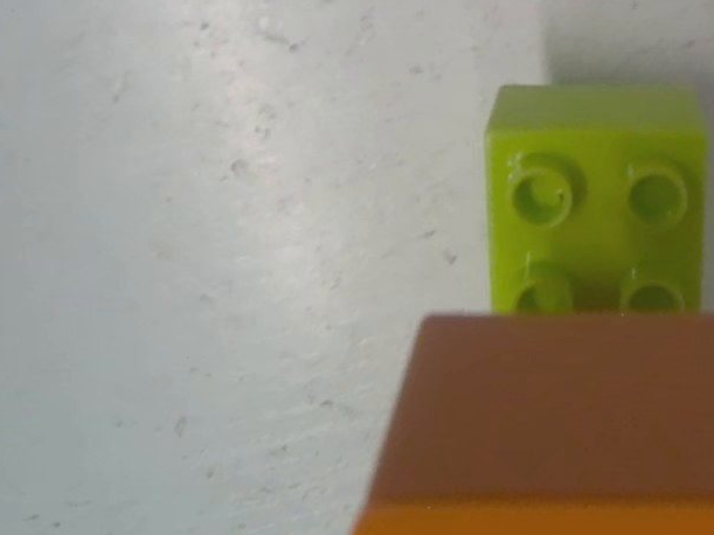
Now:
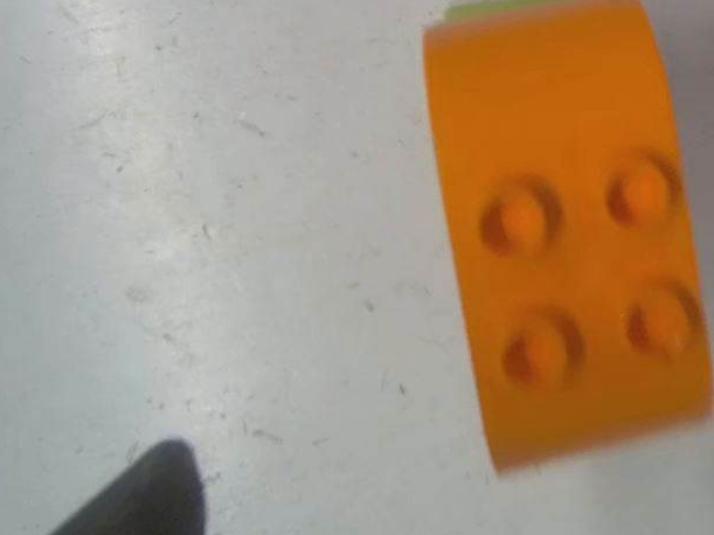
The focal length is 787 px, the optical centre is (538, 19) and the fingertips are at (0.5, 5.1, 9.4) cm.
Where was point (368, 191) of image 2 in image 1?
[437, 117]
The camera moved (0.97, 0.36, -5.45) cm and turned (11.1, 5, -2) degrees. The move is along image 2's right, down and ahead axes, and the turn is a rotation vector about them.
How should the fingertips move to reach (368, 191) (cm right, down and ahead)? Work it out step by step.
Same point in image 1: (437, 117)
Lens distortion: small
Without the rotation = (437, 117) rotated by (-11.1, -5, 2) degrees = (354, 276)
Parallax in y = 276 - 191 = 85 px
Pixels from centre = 276 - 19 = 257 px
Depth = (focal length × move down - pixels from centre × move ahead) / parallax = (787 × 0.36 - 257 × (-5.45)) / 85 = (283.32 - (-1400.65)) / 85 = 1683.97 / 85 = 19.8 cm
Right of the camera ≈ -4.3 cm
Down from the camera ≈ 4.1 cm
Offset = (right, down, depth) - fingertips = (-4.3, 4.1, 19.8) - (0.5, 5.1, 9.4) = (-4.8, -1.0, 10.4) cm
If I closed now, would that point be between the fingertips? no
